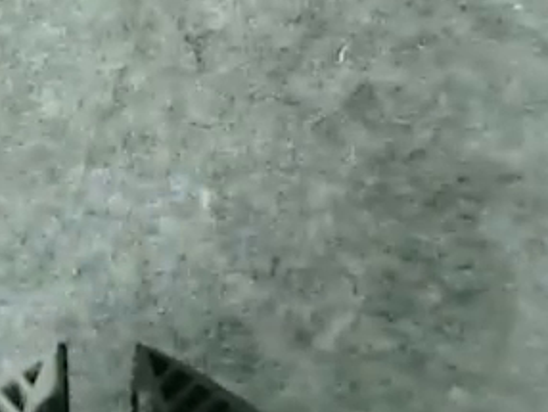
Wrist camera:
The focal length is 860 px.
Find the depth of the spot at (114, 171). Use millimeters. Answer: around 162 mm
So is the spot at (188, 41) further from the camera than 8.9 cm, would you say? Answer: yes
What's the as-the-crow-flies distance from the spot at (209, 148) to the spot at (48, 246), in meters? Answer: around 0.036 m
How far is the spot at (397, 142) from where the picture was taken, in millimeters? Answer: around 174 mm
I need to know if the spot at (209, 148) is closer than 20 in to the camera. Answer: yes
